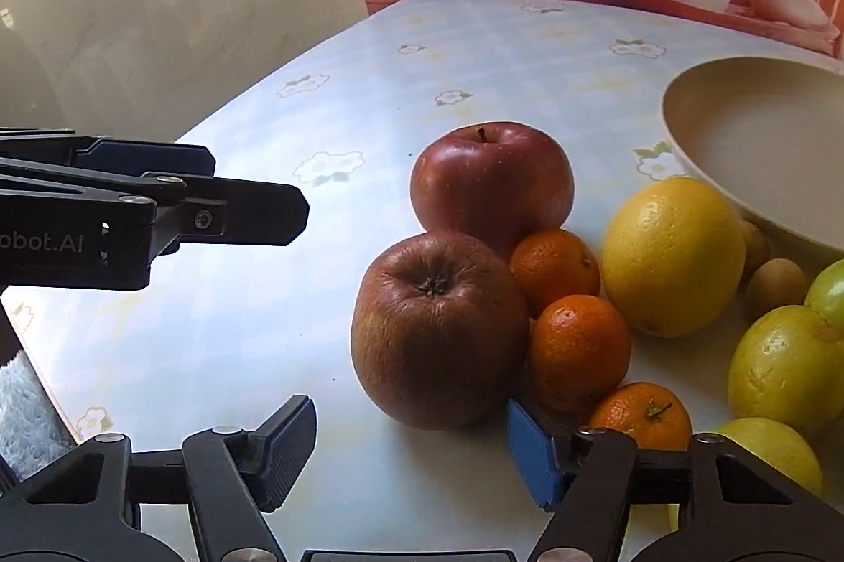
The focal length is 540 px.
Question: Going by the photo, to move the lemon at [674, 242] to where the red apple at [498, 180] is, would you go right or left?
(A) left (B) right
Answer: (A)

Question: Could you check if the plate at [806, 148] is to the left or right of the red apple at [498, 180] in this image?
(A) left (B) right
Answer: (B)

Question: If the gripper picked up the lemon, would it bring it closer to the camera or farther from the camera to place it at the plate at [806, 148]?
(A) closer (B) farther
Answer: (B)

